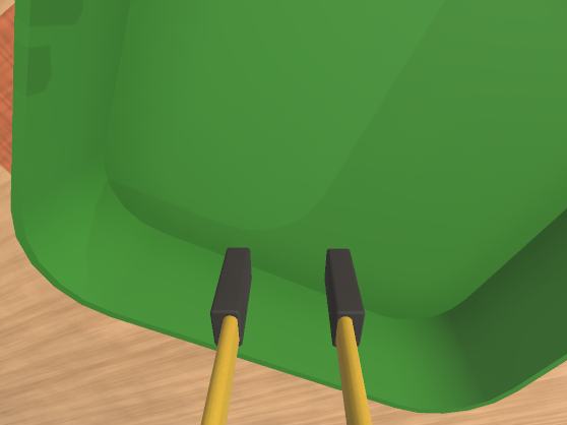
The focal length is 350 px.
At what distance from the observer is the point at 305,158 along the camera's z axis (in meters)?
0.197

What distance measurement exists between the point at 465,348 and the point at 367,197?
125 millimetres

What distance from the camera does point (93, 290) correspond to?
0.588 ft

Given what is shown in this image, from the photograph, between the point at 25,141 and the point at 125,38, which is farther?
the point at 125,38

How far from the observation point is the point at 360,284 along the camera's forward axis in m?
0.248

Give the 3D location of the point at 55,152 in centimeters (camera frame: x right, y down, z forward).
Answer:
(-9.8, -2.6, 15.1)

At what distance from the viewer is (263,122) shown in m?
0.187

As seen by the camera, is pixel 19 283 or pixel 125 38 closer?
pixel 125 38

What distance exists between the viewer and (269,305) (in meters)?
0.224

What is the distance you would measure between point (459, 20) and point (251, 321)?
190mm

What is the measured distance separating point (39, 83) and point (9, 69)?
0.091 metres

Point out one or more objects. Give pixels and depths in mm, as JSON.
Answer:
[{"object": "bin", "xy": [327, 149], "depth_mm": 193}]

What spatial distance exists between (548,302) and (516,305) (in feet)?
0.064

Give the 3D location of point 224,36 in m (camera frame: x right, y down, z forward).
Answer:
(-0.028, -0.084, 0.165)

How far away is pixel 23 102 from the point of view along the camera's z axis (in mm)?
119

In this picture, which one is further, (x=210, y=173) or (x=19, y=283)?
(x=19, y=283)

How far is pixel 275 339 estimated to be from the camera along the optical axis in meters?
0.206

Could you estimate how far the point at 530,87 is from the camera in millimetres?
168
